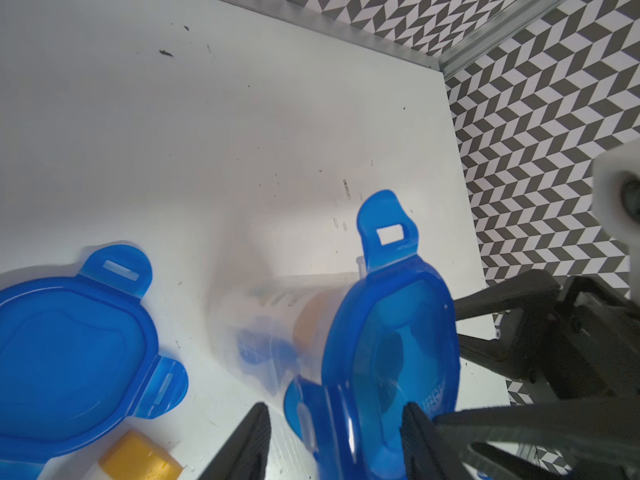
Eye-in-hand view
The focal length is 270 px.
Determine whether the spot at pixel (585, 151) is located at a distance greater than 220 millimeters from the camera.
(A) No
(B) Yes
(B) Yes
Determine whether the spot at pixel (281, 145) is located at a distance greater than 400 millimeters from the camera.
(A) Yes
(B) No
(B) No
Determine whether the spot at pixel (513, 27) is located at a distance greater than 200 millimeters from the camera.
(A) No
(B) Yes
(B) Yes
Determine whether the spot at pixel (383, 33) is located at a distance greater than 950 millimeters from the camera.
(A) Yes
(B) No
(B) No
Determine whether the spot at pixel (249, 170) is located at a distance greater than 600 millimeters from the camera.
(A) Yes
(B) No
(B) No
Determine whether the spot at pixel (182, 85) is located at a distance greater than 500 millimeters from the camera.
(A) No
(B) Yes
(A) No
